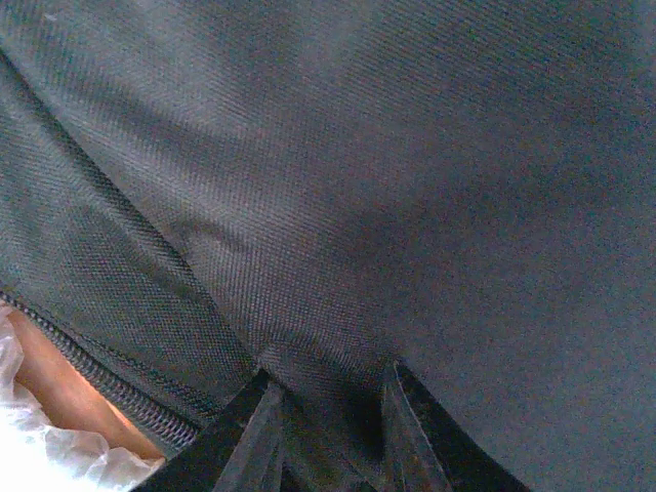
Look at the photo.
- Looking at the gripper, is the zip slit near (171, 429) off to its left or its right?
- Left.
